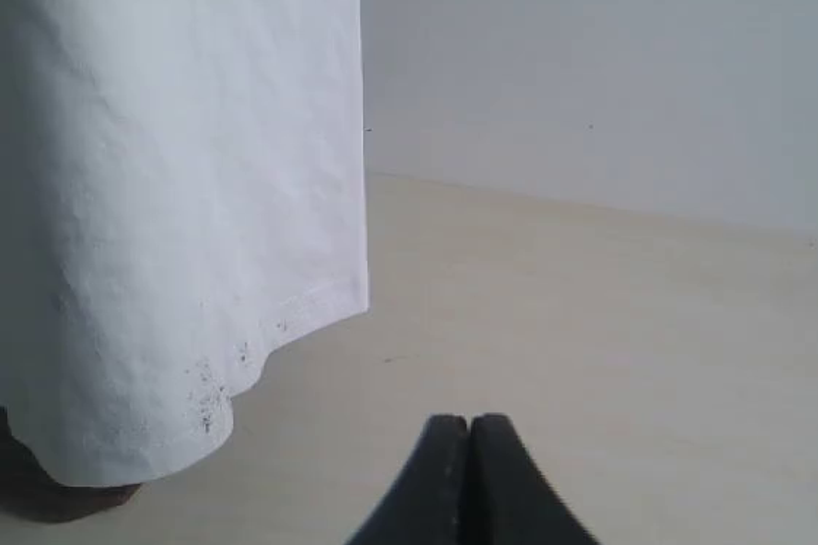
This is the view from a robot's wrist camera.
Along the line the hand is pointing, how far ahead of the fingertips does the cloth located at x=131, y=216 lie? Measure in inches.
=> About 4.8 in along the axis.
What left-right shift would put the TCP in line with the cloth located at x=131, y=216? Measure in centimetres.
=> Maybe 10.4 cm left.
